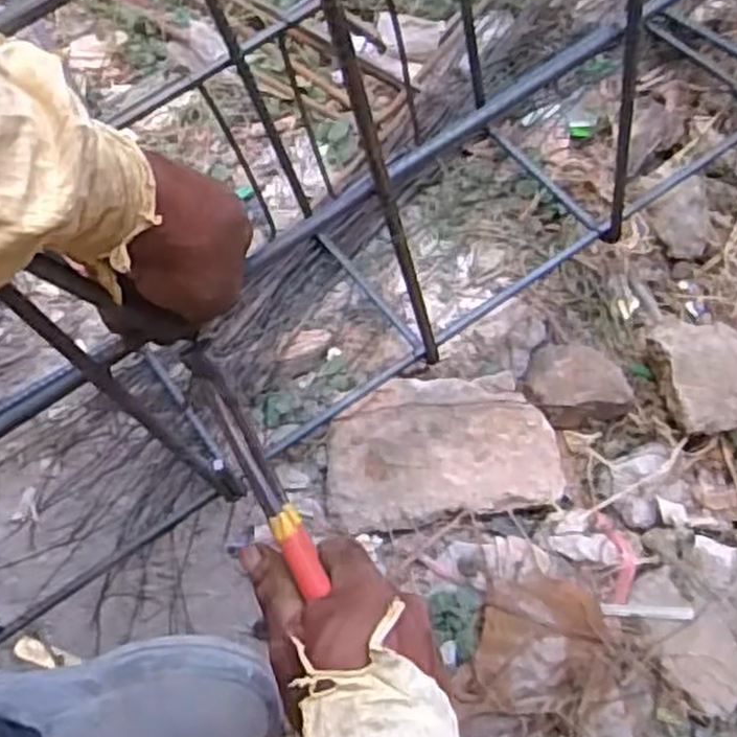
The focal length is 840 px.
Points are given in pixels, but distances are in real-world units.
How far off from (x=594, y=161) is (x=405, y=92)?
0.19 m

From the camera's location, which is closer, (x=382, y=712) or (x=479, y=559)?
(x=382, y=712)

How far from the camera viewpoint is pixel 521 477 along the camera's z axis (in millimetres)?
655

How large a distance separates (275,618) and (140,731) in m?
0.20

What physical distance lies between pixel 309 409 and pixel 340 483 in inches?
2.78

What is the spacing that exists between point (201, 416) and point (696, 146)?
0.49 metres

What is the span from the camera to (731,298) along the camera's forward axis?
0.72 metres

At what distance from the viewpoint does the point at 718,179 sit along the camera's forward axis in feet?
2.43

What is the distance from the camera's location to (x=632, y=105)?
770 millimetres

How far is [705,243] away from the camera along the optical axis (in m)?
0.73

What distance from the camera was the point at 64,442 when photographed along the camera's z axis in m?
0.68

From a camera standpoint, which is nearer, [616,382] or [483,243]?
[616,382]

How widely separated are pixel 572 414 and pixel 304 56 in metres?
0.43

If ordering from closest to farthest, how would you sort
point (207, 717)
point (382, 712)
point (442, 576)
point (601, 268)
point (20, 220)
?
point (20, 220)
point (382, 712)
point (207, 717)
point (442, 576)
point (601, 268)

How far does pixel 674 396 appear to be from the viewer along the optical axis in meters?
0.67

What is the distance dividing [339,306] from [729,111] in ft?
1.28

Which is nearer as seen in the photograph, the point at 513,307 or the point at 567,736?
the point at 567,736

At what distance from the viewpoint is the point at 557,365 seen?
690 millimetres

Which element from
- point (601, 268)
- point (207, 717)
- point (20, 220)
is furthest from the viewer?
point (601, 268)

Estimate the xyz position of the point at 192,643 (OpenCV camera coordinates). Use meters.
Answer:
(-0.122, 0.190, 0.583)

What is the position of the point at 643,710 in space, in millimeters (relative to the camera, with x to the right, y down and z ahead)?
(194, 241, 602)

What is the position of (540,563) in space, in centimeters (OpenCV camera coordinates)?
(13.1, 14.9, 64.6)

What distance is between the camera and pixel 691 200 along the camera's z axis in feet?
2.38
